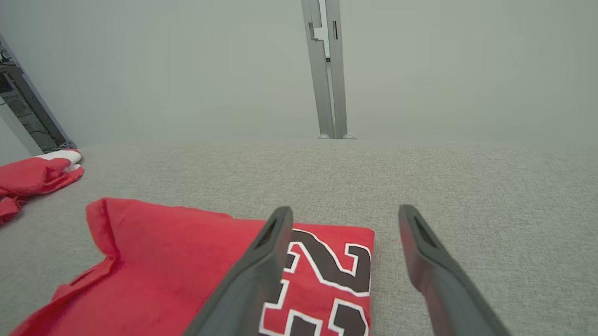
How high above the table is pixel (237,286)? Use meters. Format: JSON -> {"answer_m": 0.111}
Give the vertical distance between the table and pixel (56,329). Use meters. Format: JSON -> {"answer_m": 0.029}
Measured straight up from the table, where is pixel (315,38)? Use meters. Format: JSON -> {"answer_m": 0.100}
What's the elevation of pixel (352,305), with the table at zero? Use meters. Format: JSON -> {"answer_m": 0.025}
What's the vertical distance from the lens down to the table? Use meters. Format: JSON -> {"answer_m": 0.171}
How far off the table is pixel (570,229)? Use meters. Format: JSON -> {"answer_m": 0.000}
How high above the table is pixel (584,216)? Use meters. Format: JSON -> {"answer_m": 0.000}
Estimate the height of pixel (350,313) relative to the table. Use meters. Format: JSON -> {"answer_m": 0.024}
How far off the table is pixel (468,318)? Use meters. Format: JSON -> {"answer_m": 0.105}
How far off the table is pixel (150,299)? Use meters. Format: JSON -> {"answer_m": 0.029}
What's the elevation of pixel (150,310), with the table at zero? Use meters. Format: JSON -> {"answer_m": 0.029}
